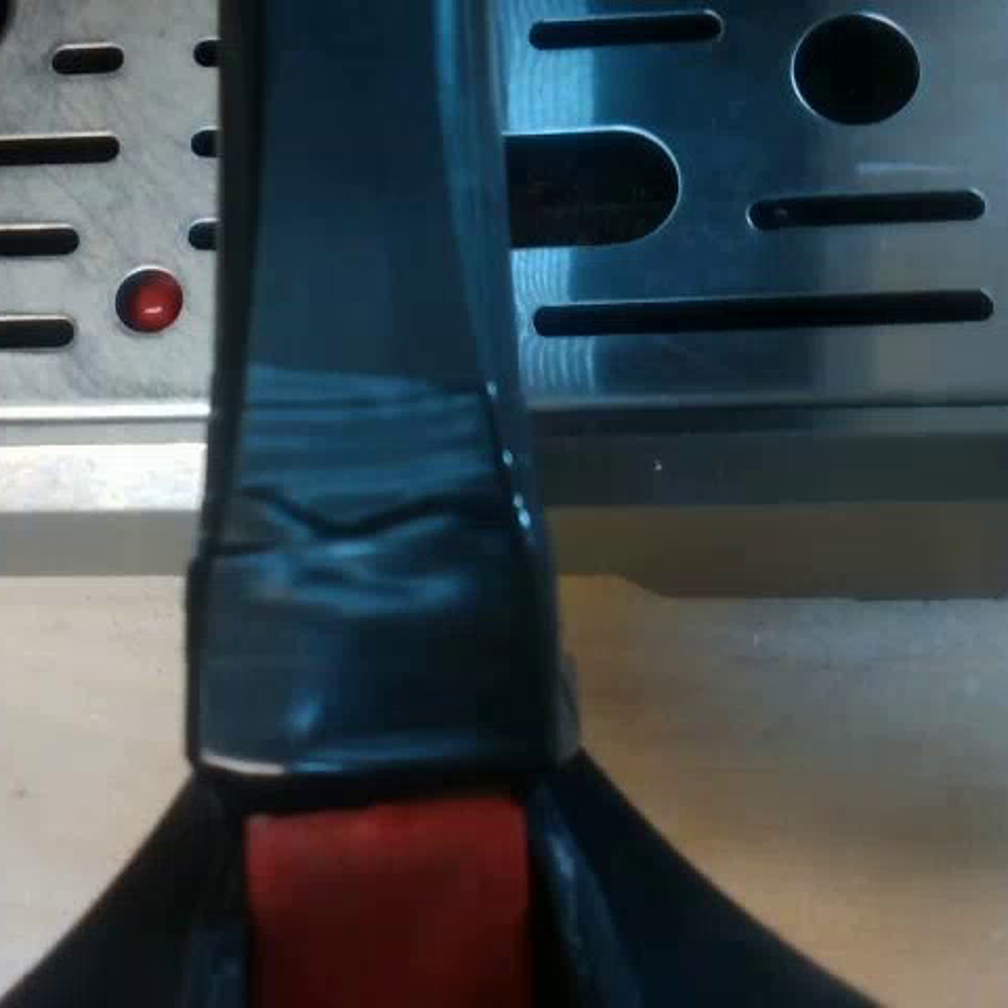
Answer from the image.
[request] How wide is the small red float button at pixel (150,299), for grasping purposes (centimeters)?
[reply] 1.1 centimeters
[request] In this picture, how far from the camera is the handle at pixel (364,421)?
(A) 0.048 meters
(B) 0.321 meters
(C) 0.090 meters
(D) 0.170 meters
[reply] C
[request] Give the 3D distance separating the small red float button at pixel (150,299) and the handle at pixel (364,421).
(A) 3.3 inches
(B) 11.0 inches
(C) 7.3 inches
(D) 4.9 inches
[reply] D
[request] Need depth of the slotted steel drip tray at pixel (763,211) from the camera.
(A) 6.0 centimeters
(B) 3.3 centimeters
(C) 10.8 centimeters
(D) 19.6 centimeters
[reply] D
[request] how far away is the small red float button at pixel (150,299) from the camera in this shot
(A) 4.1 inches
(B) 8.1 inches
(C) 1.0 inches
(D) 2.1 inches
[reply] B
